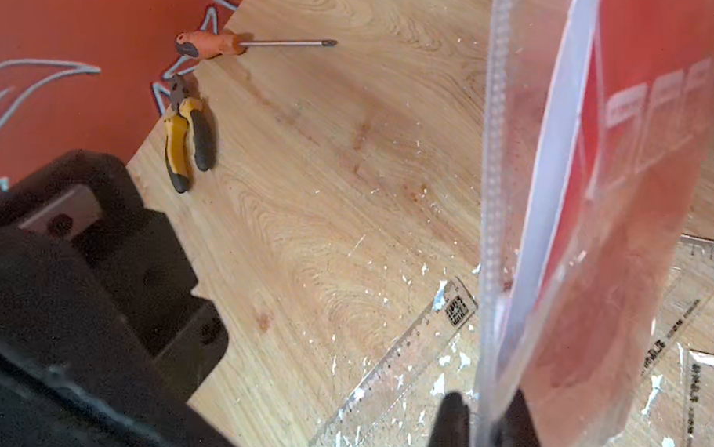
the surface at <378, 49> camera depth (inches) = 20.1
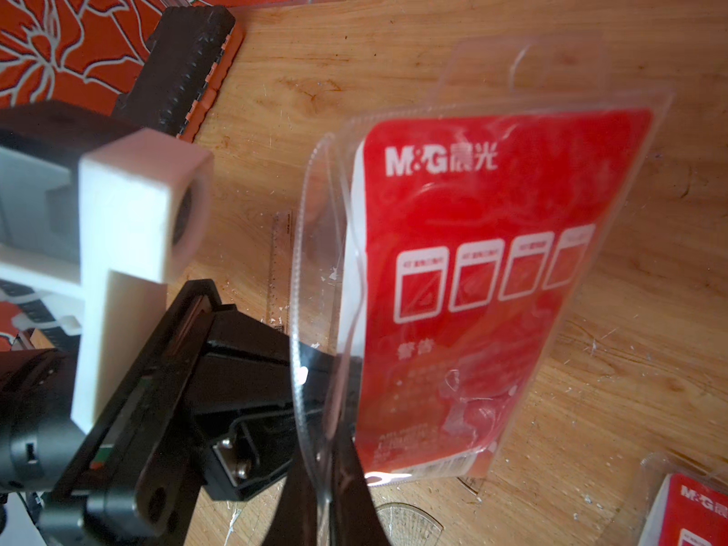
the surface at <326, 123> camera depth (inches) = 16.1
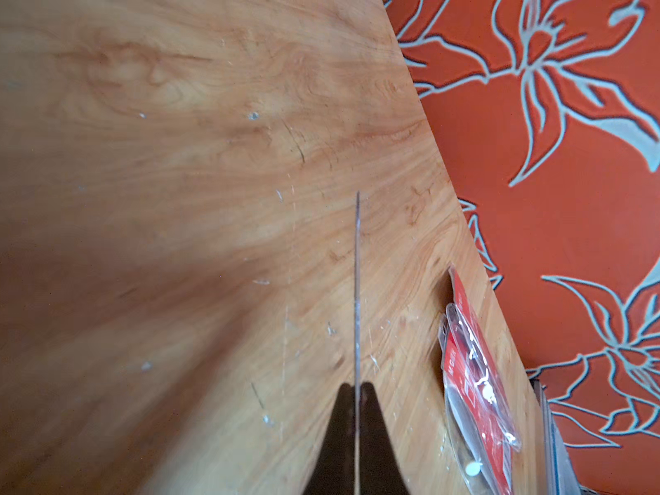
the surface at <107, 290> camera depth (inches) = 3.8
